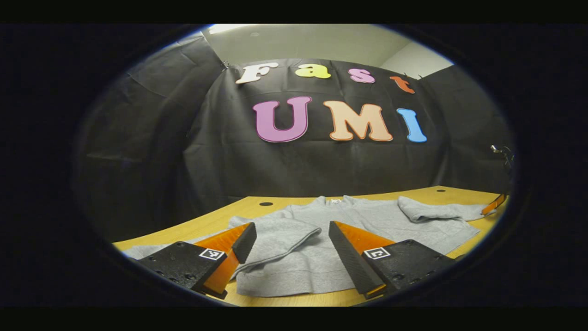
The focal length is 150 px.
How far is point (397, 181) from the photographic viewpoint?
0.635 meters

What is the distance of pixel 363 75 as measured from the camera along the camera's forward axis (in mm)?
695

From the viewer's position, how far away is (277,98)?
70.6 cm

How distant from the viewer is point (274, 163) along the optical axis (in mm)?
691

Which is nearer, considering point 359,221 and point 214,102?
point 359,221

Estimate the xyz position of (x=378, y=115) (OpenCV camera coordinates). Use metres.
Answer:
(0.449, -0.303, 0.658)

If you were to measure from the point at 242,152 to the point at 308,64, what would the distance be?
0.736m

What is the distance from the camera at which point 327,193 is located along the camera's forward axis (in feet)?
2.218

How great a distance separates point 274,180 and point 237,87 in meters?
0.651

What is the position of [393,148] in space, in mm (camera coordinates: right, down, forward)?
(521, -102, 646)

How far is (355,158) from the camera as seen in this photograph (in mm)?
680

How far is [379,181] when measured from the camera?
661 millimetres

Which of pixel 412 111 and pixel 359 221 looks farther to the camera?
pixel 412 111

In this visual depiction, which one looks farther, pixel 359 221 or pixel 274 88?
pixel 274 88

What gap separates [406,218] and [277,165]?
57.3 cm

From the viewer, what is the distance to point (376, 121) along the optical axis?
0.658 meters

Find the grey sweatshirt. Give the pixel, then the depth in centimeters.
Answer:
(373, 218), 30.7 centimeters

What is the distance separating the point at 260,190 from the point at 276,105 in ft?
1.619

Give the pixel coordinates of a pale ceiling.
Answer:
(303, 43)
